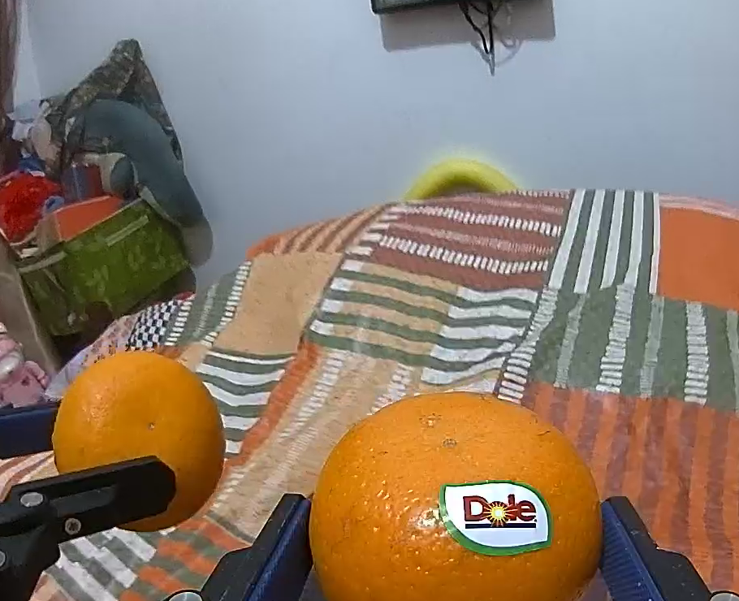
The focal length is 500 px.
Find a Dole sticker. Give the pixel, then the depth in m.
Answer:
(455,525), 0.081 m

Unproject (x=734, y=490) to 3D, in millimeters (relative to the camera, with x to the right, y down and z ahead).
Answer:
(228, 114, 238)

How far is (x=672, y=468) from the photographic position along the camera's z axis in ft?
0.86

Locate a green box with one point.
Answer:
(101,266)

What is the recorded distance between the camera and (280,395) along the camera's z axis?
0.42 m

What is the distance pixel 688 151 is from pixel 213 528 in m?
1.20

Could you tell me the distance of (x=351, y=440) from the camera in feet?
0.35

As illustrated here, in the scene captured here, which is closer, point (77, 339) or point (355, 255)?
point (355, 255)

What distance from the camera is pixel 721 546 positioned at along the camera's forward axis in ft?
0.64

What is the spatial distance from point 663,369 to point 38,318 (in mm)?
1797

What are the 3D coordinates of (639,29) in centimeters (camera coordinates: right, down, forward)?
(56.6, -64.6, 90.0)

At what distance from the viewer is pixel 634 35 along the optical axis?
0.91m

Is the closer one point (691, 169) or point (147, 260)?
point (691, 169)

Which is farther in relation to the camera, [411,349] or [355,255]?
[355,255]

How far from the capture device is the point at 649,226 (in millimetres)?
476

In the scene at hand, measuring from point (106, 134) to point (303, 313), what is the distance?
4.330 feet

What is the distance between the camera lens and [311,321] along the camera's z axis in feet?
1.55

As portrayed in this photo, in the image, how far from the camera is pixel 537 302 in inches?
16.58

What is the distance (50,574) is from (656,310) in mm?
526
